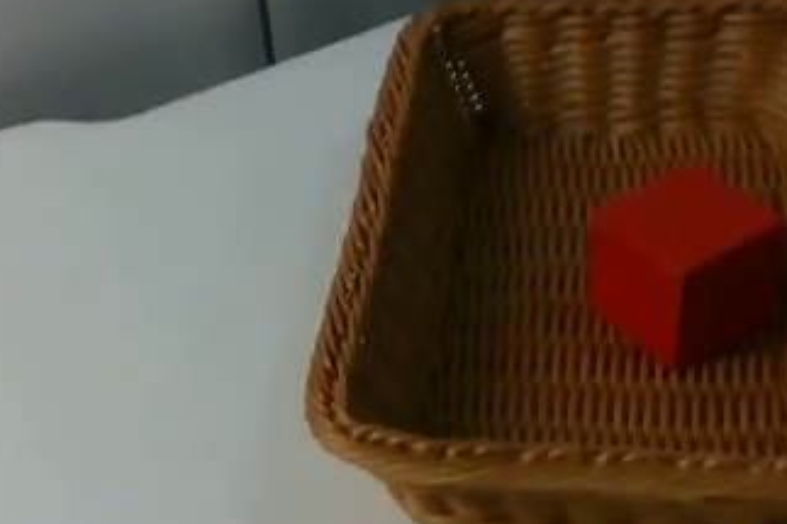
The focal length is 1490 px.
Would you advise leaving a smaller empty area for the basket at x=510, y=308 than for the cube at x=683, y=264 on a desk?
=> No.
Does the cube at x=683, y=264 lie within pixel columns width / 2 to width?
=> Yes.
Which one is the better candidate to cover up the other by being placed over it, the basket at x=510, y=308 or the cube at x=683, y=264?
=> The basket.
